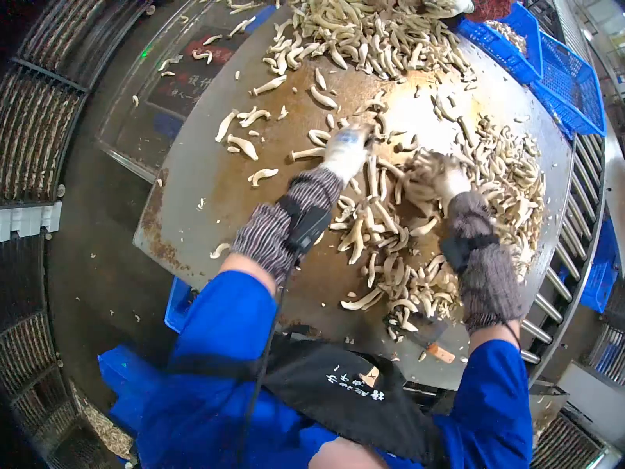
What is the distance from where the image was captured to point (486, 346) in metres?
0.244

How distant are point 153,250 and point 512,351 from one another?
0.793 meters

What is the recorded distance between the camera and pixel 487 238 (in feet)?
1.080

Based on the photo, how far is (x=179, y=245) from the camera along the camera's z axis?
54.8 centimetres

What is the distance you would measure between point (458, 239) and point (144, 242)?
2.448ft

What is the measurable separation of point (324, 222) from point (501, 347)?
1.063ft

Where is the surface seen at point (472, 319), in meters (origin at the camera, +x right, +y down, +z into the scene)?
(0.260, 0.141, 0.311)

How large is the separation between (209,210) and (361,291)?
0.418 m

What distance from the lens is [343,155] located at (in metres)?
0.420

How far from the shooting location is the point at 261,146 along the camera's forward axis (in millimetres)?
532

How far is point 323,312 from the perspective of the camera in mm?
576

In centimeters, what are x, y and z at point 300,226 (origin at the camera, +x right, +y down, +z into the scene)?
(-1.7, -1.2, 35.0)

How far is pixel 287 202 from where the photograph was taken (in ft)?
1.273

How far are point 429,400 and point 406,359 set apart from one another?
0.252 meters

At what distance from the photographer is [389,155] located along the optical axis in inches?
21.39

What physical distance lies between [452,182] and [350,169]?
0.704 feet

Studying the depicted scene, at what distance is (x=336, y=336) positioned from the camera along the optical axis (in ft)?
1.903

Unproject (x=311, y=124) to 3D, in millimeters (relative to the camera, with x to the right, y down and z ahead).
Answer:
(-7, -263, 529)
